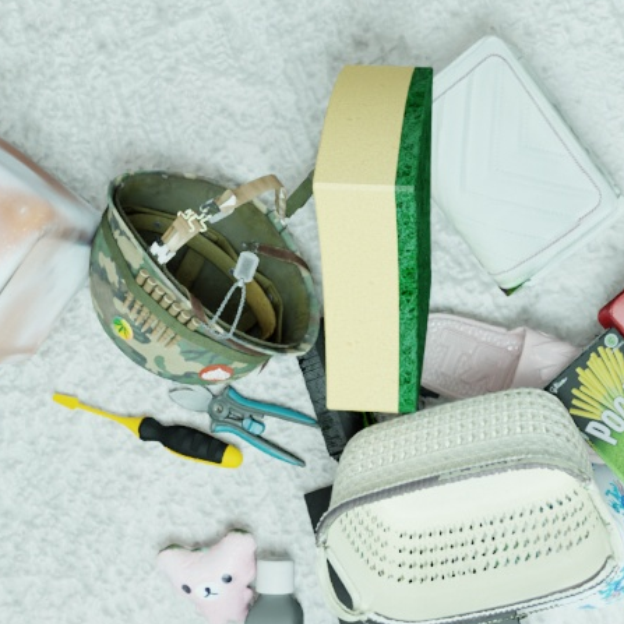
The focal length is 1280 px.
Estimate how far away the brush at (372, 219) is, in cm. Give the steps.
Opposite edges: (374, 66), (370, 412)
True size parallel to the image plane ≈ 29.1 cm
Apparent size = √((374 − 370)² + (412 − 66)²) = 346 px
Depth = focal length × true size ÷ apparent size = 1280 × 29.1 ÷ 346 = 107.7 cm
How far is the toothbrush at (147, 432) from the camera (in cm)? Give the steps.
Opposite edges: (53, 393), (241, 464)
True size parallel to the image plane ≈ 19.3 cm
Apparent size = √((241 − 53)² + (464 − 393)²) = 201 px
Depth = focal length × true size ÷ apparent size = 1280 × 19.3 ÷ 201 = 122.9 cm
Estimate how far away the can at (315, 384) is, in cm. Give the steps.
Opposite edges: (323, 327), (338, 459)
True size parallel to the image plane ≈ 12.5 cm
Apparent size = √((338 − 323)² + (459 − 327)²) = 133 px
Depth = focal length × true size ÷ apparent size = 1280 × 12.5 ÷ 133 = 120.3 cm
